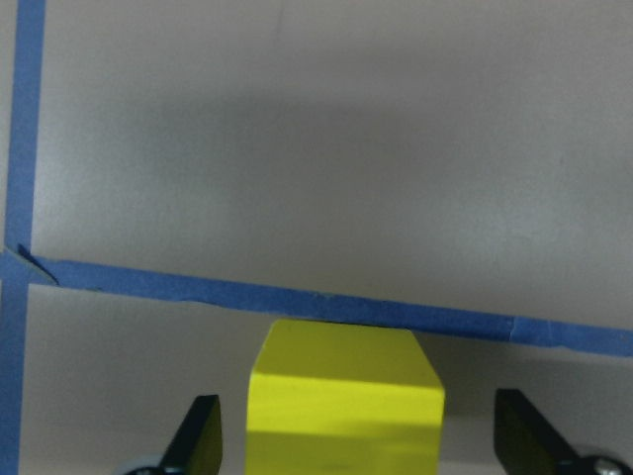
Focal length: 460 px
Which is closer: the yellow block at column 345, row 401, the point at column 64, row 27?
The yellow block at column 345, row 401.

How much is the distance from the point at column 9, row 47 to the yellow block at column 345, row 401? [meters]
0.170 m.

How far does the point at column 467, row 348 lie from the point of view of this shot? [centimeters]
17.5 cm.

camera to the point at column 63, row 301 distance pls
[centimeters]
17.3 cm.

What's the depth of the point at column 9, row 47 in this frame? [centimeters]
16.5 cm.

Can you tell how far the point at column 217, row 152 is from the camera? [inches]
6.6 in.

